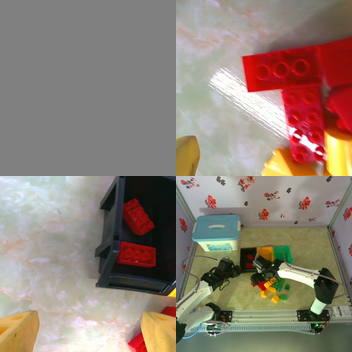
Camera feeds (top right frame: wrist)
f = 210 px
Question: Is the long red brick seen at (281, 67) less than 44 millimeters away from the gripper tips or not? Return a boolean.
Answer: False

